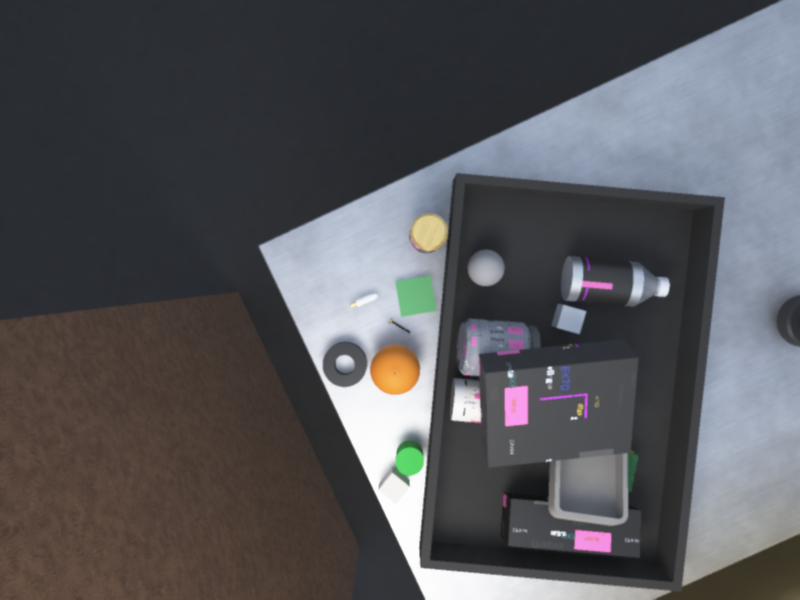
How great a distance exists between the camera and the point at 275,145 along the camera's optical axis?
185.7 cm

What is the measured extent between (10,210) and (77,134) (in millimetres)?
290

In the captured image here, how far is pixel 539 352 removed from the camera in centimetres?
93.2

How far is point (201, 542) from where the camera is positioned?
0.993 m

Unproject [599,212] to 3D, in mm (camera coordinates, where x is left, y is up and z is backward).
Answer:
(-318, 140, -1046)

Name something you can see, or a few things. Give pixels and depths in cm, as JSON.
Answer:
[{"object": "block", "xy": [394, 485], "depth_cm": 103.1}, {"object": "bottle", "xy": [609, 282], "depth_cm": 98.2}]

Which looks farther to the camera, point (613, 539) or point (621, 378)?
point (613, 539)

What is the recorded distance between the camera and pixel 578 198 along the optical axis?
3.377ft

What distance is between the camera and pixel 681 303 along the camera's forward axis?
1.052m

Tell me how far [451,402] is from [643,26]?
1368 millimetres

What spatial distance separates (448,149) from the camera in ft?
6.089

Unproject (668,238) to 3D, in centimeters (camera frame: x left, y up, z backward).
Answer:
(-42.9, 9.8, -104.7)

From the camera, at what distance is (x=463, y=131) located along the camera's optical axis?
185.4cm

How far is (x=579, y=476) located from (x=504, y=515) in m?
0.133

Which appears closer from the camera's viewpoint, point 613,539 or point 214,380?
point 613,539

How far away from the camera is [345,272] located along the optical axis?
105.4 cm

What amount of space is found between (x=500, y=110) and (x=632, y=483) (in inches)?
45.78
